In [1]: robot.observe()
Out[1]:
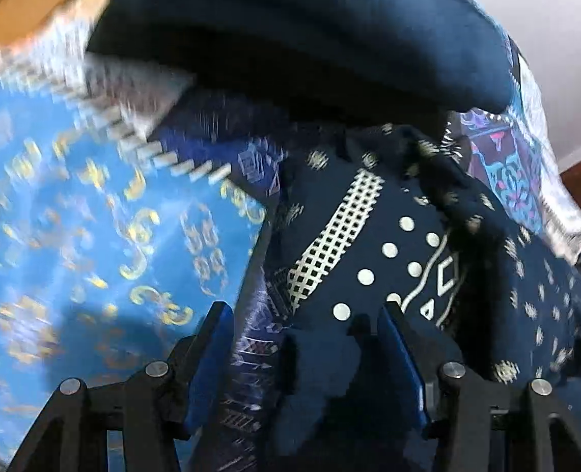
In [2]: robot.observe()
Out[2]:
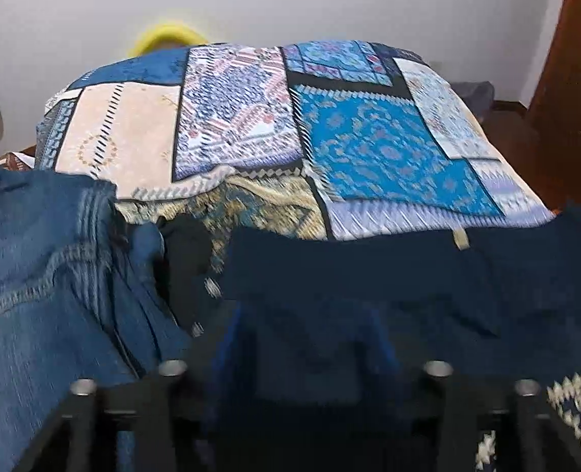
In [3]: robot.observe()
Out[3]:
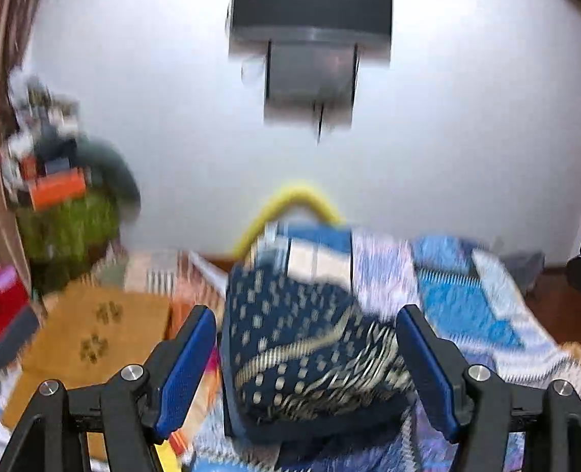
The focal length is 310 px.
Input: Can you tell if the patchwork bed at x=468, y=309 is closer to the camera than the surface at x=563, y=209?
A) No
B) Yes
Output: B)
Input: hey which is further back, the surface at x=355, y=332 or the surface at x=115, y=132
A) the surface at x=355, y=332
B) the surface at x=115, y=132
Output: B)
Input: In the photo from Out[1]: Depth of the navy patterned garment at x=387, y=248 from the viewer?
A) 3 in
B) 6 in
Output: B)
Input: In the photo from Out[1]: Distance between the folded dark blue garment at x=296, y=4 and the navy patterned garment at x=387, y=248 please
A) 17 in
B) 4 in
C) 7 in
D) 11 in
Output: B)
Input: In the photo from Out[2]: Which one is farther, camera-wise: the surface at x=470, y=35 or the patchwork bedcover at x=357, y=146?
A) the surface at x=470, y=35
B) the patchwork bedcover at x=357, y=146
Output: A)
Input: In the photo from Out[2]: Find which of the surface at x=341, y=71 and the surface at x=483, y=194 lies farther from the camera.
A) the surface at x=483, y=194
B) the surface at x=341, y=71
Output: B)
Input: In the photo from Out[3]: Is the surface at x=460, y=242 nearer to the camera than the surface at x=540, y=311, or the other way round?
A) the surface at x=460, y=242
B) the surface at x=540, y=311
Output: A)
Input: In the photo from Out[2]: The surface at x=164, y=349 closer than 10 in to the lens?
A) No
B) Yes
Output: B)
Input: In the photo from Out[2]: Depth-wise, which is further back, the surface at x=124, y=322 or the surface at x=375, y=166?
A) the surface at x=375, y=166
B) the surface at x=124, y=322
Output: A)
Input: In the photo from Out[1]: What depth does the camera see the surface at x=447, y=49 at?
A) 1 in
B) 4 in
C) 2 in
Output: B)
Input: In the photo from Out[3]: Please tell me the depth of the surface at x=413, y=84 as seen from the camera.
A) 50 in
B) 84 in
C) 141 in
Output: A)
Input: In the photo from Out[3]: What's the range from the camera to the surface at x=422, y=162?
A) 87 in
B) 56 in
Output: B)
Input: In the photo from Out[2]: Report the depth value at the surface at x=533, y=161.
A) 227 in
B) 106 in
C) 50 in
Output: C)
